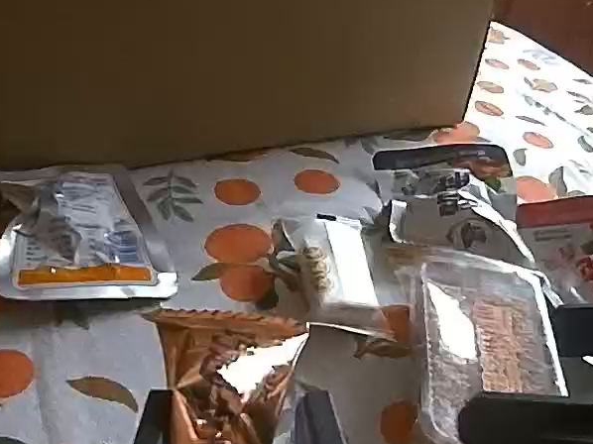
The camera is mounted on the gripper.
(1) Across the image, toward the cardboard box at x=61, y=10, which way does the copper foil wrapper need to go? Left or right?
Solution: left
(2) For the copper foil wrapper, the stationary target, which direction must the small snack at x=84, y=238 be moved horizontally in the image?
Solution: right
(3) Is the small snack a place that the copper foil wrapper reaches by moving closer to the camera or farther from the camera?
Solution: farther
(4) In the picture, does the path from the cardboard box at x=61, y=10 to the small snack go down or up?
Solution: down
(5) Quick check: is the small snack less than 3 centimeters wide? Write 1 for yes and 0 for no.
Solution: 0
